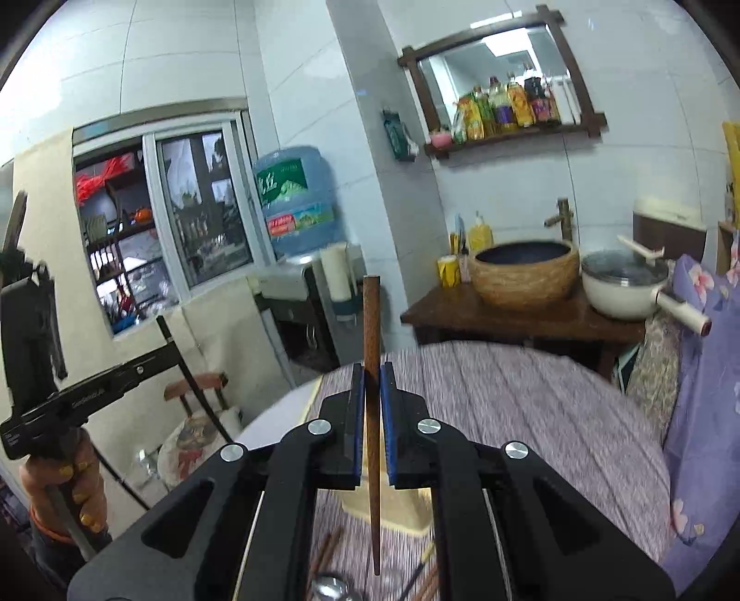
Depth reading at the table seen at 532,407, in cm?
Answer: approx. 41.0cm
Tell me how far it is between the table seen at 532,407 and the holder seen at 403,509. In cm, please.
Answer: approx. 30.3cm
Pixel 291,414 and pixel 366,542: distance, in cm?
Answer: approx. 34.7cm
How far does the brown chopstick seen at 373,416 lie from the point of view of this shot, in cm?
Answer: approx. 11.8cm
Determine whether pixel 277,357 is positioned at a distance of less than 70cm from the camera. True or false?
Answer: false
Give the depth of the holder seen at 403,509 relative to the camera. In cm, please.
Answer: approx. 23.7cm
